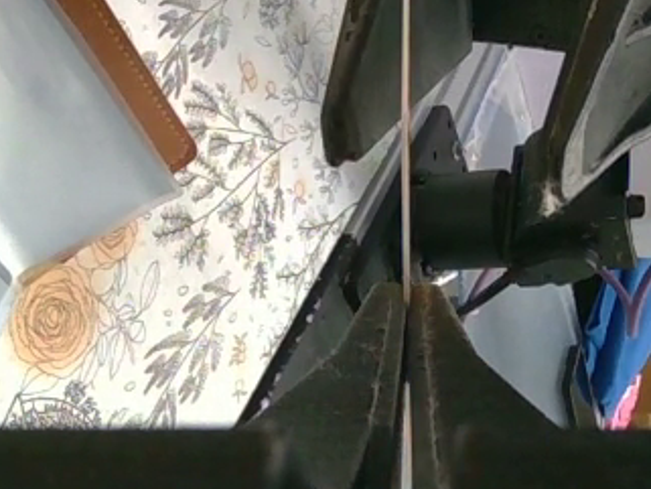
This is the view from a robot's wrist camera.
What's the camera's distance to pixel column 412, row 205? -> Roughly 537 millimetres
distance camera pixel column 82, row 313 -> Roughly 322 millimetres
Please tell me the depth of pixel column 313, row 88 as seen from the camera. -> Roughly 475 millimetres
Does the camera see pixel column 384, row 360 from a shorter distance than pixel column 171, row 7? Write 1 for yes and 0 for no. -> 1
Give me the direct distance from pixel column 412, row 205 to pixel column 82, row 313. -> Roughly 261 millimetres
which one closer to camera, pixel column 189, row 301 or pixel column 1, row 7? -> Pixel column 1, row 7
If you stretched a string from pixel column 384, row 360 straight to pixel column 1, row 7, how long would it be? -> Roughly 184 millimetres
